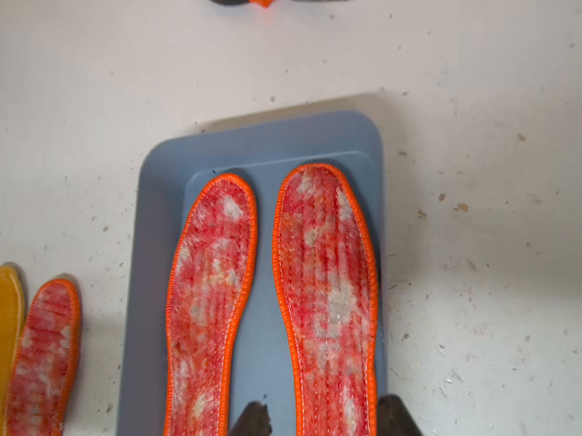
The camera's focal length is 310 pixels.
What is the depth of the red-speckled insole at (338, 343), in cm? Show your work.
True size ≈ 5.6 cm
Edges: (291, 349), (374, 340)
Apparent size = √((374 - 291)² + (349 - 340)²) = 83 px
Depth = focal length × true size / apparent size = 310 × 5.6 / 83 = 20.9 cm
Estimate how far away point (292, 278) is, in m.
0.217
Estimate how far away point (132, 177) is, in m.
0.298
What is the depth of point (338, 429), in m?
0.195
